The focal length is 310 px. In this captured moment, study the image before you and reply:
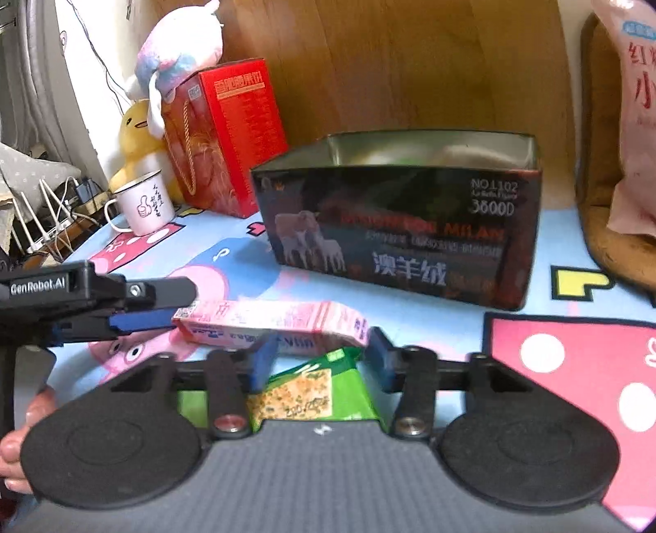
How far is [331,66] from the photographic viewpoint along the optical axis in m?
0.31

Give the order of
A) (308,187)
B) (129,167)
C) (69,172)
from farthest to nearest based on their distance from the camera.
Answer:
(69,172), (129,167), (308,187)

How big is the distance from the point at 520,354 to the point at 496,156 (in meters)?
0.16

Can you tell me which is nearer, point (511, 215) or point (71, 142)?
point (511, 215)

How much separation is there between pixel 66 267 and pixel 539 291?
26.1 cm

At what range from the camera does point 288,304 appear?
17.1 cm

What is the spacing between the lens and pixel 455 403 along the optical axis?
110 millimetres

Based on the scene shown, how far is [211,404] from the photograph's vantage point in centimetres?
6.4

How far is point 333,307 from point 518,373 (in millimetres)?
103

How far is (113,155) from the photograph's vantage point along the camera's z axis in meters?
0.62

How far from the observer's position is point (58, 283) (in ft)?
0.34

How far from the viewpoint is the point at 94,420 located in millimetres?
47

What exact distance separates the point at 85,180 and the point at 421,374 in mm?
887

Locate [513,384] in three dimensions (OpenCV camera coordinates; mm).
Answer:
(54, 33, 70)

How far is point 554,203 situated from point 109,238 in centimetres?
67.3

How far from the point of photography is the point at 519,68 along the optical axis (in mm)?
198

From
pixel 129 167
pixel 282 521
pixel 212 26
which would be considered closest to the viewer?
pixel 282 521

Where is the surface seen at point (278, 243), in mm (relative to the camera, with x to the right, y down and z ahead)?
(-35, -19, 240)

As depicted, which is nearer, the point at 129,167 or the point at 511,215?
the point at 511,215

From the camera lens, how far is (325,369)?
131 millimetres

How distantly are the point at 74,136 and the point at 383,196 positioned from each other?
94.2 centimetres

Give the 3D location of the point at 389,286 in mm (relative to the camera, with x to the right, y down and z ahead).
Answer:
(44, 12, 196)
